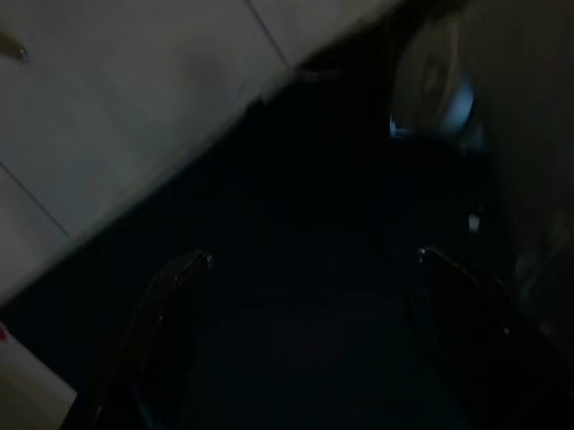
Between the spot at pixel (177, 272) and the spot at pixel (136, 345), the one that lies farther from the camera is the spot at pixel (177, 272).
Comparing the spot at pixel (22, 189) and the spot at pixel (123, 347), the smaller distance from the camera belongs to the spot at pixel (123, 347).
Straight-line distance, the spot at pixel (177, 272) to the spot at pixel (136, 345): 2.4 cm.
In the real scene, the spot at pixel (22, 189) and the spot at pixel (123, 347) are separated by 81.4 cm, point to point.
